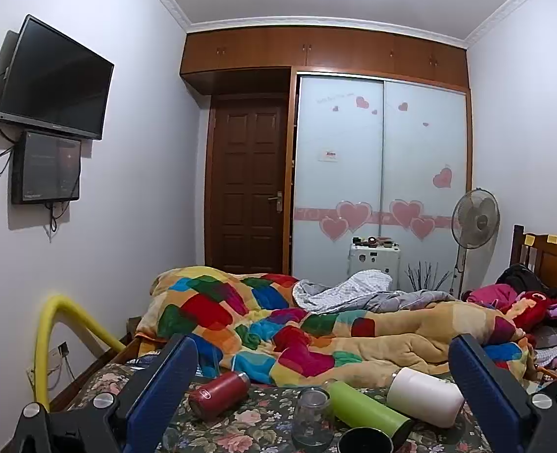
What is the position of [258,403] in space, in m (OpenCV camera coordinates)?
(-0.048, 0.335, 0.508)

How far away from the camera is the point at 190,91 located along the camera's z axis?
104.57 inches

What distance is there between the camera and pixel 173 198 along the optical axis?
2.552m

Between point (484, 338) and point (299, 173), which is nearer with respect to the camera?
point (484, 338)

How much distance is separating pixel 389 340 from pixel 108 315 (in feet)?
5.131

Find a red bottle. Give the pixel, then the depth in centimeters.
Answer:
[218,394], 47.2 centimeters

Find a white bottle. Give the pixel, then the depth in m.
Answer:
[426,396], 0.396 m

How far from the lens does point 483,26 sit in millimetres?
1614

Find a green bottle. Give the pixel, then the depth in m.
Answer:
[368, 413], 0.393 m

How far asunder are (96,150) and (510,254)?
2611 millimetres

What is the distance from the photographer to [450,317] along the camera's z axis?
0.787 metres

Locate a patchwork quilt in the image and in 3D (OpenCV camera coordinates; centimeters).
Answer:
(323, 327), at (14.7, 34.4, 97.9)

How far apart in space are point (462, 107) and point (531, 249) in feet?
4.751

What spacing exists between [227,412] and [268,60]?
2.478 metres

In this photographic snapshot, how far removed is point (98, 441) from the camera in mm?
54

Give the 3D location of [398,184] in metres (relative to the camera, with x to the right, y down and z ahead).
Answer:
(0.937, -0.342, 2.250)

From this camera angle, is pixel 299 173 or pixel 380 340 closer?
pixel 380 340

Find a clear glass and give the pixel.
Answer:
(311, 418)

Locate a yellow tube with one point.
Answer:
[45,344]

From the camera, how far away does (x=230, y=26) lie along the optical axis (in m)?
2.246

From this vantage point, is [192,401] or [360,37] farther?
[360,37]

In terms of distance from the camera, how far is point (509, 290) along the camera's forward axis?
1202mm

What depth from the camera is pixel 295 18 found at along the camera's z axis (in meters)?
2.164
